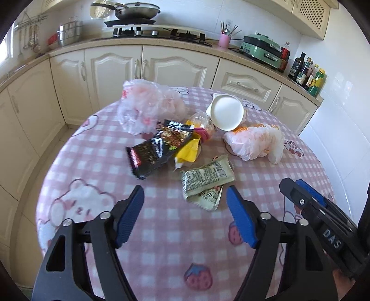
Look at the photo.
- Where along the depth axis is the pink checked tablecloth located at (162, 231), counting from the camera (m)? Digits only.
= 0.124
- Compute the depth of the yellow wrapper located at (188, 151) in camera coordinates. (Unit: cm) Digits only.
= 16.2
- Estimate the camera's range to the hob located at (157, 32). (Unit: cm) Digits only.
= 60.1
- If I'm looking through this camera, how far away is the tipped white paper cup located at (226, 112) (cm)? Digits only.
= 19.9
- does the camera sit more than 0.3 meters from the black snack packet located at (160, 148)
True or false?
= False.
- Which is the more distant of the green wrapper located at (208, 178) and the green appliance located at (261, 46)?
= green appliance
